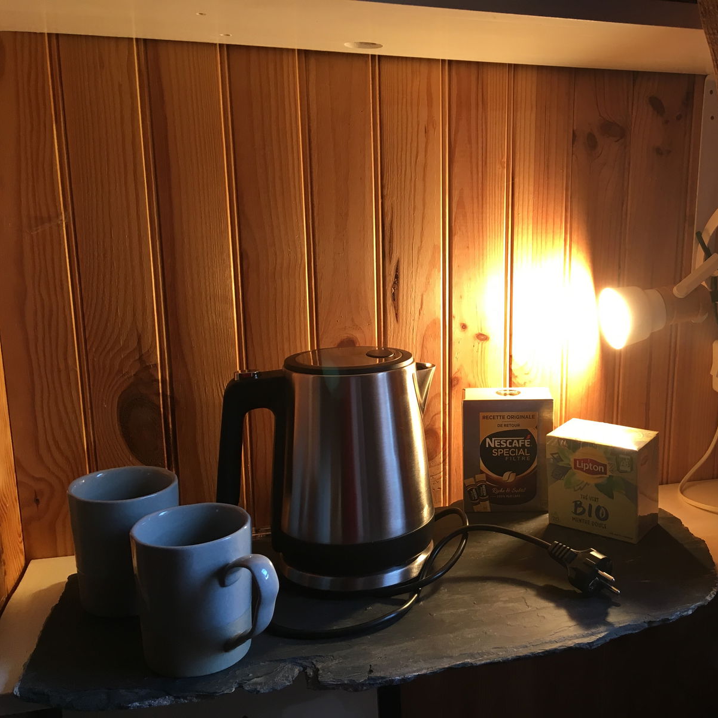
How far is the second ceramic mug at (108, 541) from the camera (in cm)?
70.2
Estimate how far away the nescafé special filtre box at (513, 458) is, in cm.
91.4
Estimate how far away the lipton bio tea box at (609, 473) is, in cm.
86.4
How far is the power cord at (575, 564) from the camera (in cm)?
74.9
